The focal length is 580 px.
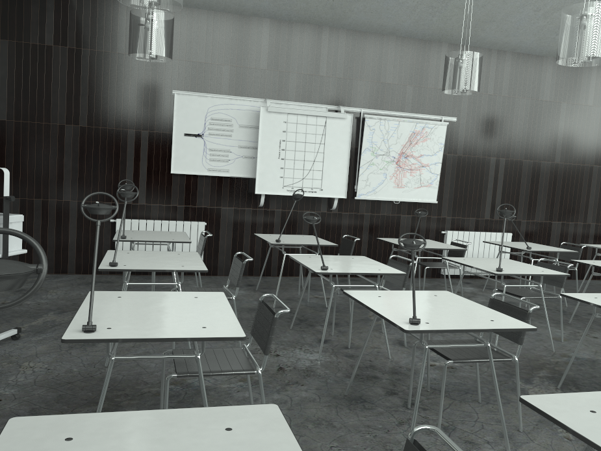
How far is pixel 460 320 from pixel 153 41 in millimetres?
3443

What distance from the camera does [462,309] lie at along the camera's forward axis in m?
3.10

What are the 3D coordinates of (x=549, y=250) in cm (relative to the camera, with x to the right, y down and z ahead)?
(284, 29, 651)

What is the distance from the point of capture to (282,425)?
5.03ft

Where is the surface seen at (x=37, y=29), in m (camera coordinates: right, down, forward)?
(-2.98, -2.22, 6.59)

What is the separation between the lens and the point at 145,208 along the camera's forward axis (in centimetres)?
703

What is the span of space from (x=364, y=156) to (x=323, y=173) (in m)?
0.65

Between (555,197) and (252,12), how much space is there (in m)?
5.10

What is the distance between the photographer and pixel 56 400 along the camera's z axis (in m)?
3.23

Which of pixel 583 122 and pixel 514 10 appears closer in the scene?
pixel 514 10

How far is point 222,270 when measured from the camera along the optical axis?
736 cm

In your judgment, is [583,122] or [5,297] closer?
[5,297]

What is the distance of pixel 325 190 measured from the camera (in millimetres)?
7346

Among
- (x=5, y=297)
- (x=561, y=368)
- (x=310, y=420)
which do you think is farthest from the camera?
(x=5, y=297)

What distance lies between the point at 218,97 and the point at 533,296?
431cm

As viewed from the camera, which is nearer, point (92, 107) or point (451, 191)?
point (92, 107)

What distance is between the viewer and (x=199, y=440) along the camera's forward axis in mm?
1426

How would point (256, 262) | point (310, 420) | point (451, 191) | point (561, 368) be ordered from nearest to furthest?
point (310, 420) → point (561, 368) → point (256, 262) → point (451, 191)

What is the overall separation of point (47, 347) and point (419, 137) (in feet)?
17.4

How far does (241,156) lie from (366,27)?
235cm

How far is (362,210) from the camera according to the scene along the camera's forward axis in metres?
7.74

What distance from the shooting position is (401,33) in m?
7.60

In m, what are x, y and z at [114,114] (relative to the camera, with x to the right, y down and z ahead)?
(-2.20, -1.31, 6.85)
